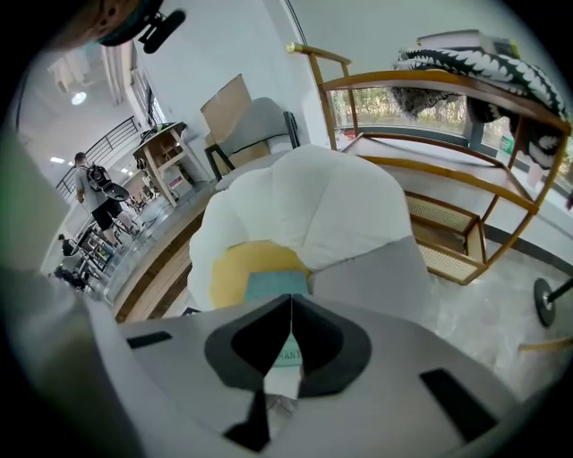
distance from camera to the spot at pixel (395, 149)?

Roughly 15.8 in from the viewpoint.

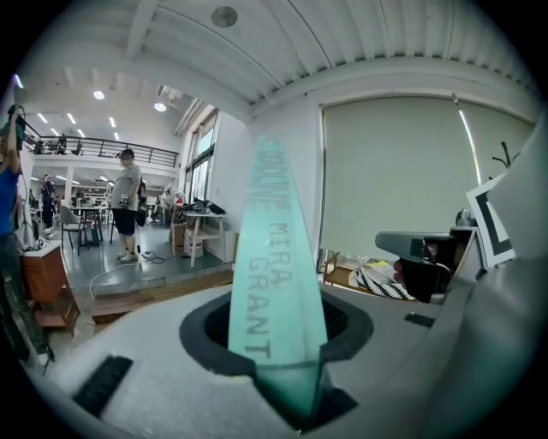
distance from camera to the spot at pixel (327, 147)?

Roughly 52.8 in from the viewpoint.

